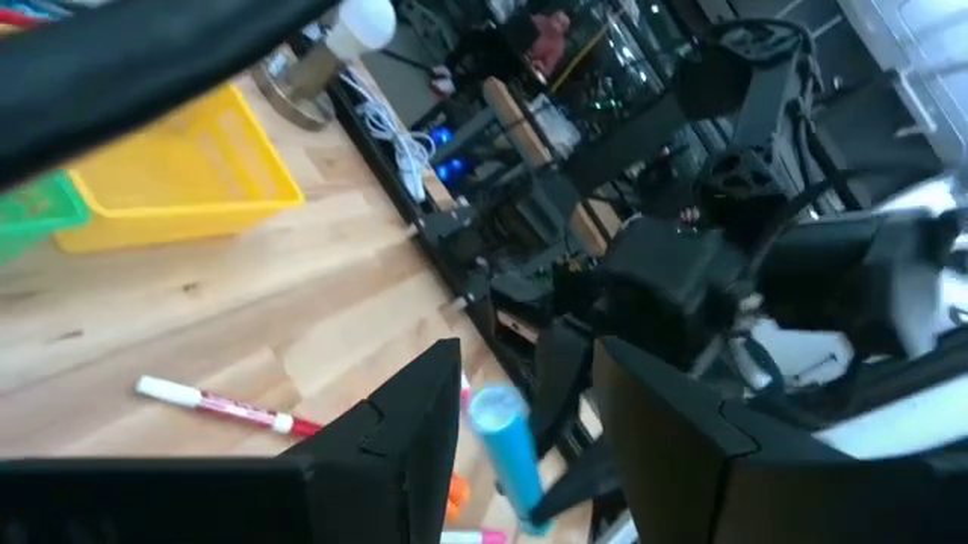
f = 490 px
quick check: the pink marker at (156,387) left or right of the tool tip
My answer: left.
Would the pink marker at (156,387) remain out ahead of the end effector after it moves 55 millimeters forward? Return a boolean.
true
